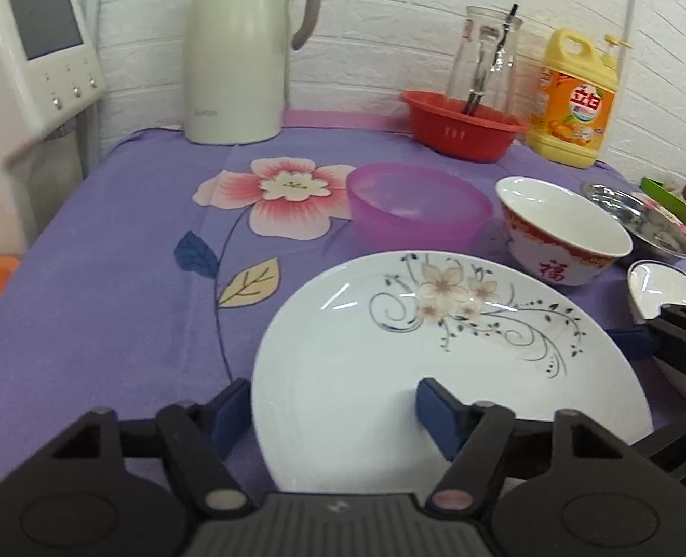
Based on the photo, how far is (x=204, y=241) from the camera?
0.255 meters

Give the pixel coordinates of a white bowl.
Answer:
(562, 234)

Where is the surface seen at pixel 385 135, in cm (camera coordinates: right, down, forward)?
(6.0, -20.1, 51.7)

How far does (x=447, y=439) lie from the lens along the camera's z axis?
0.113 meters

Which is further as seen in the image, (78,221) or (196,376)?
(78,221)

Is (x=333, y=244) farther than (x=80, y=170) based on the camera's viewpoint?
No

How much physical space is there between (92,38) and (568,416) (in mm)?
647

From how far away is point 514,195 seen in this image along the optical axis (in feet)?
0.917

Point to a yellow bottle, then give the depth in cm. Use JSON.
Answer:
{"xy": [574, 99], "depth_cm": 50.1}

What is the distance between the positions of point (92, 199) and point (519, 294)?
34.9cm

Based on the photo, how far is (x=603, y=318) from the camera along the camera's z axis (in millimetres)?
234

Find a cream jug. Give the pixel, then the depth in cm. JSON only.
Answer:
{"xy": [236, 52], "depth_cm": 37.3}

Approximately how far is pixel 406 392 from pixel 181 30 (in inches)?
22.05

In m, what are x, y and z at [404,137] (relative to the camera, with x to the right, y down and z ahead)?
(0.087, -0.200, 0.521)

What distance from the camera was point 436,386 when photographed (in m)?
0.134

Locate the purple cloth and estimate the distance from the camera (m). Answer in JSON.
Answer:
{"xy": [95, 270], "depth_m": 0.217}

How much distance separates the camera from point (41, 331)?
16.9cm

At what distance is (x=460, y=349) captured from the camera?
0.181 metres

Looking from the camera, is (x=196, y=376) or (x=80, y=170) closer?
(x=196, y=376)

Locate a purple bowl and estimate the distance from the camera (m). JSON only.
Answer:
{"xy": [417, 207], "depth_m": 0.301}

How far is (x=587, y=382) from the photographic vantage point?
0.157 meters

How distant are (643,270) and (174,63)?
2.043 ft

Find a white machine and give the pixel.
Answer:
(1, 62)
